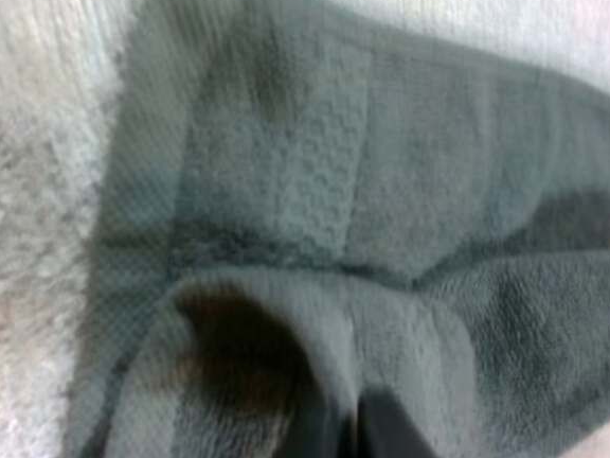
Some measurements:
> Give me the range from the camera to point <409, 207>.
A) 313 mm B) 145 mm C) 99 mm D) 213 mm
B
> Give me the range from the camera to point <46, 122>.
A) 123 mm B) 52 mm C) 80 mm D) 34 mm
A
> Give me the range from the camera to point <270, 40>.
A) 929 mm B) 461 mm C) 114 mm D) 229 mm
C
